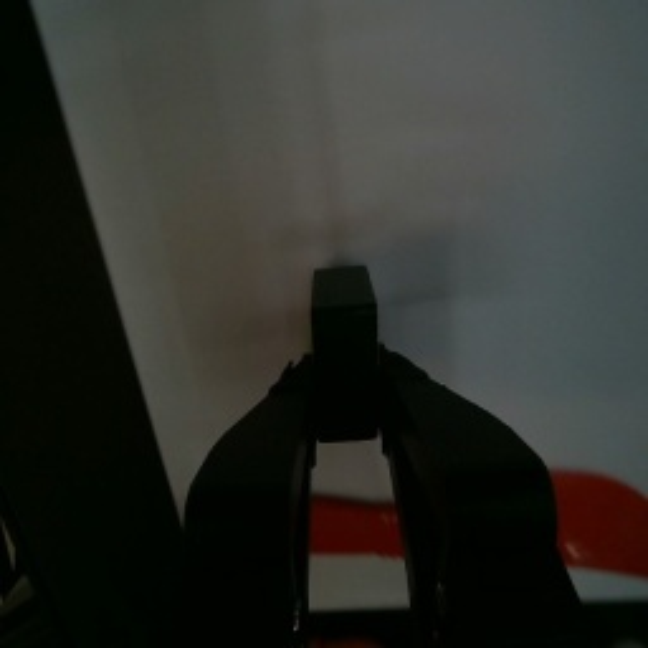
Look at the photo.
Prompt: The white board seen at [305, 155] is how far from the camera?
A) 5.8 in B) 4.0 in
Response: A

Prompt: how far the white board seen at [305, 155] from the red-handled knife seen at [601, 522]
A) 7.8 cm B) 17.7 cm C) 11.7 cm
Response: B

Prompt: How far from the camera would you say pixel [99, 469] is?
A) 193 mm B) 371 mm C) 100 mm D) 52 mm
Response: A

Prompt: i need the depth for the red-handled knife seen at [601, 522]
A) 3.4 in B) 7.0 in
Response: B

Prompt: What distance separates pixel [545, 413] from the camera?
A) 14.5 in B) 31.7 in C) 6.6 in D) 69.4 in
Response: C

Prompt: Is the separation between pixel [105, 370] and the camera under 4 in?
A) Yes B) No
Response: B

